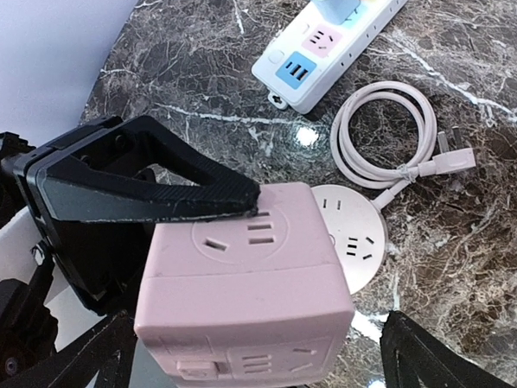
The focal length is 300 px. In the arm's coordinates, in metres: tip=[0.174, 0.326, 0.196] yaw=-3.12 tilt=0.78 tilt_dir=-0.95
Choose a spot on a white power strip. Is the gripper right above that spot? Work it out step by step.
White power strip: pixel (311, 54)
Going straight down, the gripper lands at: (259, 331)
Error right in the picture ~ -0.027 m, ignoring height (the point only appears right of the landing spot because of the viewpoint)
Error up in the picture ~ 0.208 m
Picture right, in the arm's axes = (cos(yaw), sin(yaw)) = (cos(-3.12), sin(-3.12)) = (-1.000, -0.022)
Picture up, in the arm's axes = (-sin(yaw), cos(yaw)) = (0.022, -1.000)
Move = error right * picture right + error up * picture up = -0.027 * (-1.000, -0.022) + 0.208 * (0.022, -1.000) = (0.032, -0.207) m
Goal = tip + move = (0.174, 0.326) + (0.032, -0.207) = (0.206, 0.119) m
Distance to move = sqrt(0.032**2 + (-0.207)**2) = 0.209 m
Lined up (within 0.02 m)? 0.209 >= 0.02, so no
